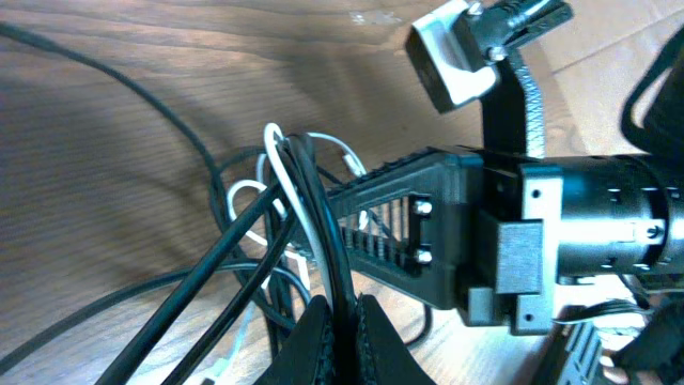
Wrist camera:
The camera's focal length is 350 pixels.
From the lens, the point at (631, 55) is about 62 cm away.
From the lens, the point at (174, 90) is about 22 cm away.
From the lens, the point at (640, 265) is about 14 cm away.
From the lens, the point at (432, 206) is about 14 cm away.
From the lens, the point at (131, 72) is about 21 cm away.
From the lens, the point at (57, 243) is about 17 cm away.
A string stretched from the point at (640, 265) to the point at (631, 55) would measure 69 cm.
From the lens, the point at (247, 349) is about 21 cm away.
